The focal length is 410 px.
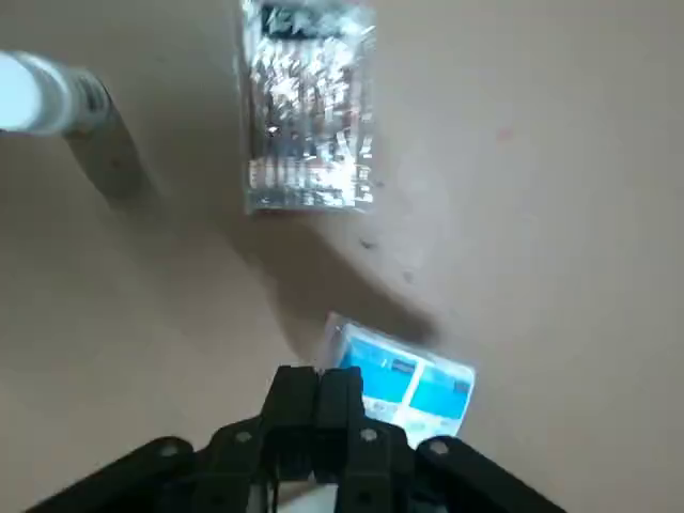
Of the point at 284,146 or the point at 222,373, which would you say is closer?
the point at 284,146

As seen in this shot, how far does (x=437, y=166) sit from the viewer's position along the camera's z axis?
0.793 ft

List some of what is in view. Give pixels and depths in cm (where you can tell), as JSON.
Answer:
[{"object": "blue-and-white packet", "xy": [414, 387]}, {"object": "clear crinkled packet", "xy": [308, 107]}, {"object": "small white bottle", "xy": [44, 93], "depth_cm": 16.9}]

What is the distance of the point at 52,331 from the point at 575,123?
1.118 feet

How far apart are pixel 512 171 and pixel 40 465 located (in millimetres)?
368

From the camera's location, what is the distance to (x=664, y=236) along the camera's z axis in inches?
10.41

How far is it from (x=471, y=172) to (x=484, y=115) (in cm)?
3.2

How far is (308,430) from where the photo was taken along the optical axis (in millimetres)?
106

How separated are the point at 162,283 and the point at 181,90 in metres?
0.112

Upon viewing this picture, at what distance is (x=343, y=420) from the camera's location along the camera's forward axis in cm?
10.9

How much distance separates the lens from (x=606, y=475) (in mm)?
322

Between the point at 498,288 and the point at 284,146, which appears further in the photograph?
the point at 498,288

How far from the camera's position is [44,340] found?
0.257m

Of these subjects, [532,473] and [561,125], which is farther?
[532,473]

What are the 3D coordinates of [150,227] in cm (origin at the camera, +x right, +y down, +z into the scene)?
(-11.4, -2.0, 24.1)

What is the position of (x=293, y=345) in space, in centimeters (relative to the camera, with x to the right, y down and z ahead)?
(-3.4, 5.5, 27.0)

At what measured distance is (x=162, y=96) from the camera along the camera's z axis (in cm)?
22.0

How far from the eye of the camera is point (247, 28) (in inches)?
8.39
